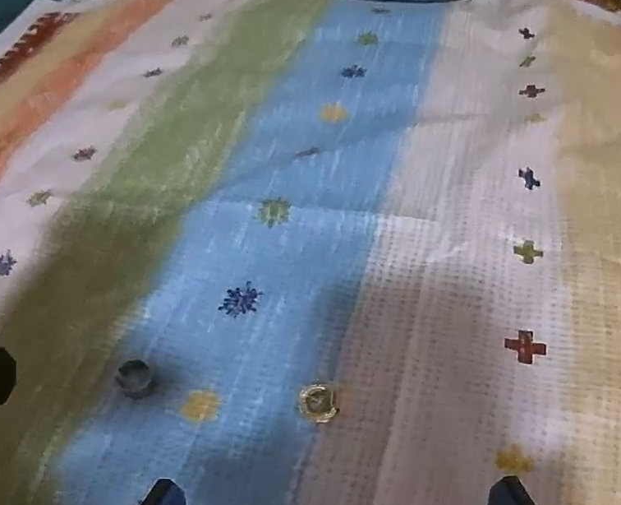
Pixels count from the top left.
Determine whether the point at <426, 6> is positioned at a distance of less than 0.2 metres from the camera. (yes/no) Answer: no
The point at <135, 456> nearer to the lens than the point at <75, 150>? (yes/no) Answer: yes
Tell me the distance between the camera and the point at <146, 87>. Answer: 0.430 metres
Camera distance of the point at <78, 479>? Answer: 0.200 metres
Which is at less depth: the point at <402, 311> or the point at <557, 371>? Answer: the point at <557, 371>
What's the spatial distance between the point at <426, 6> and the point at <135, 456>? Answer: 0.481 metres
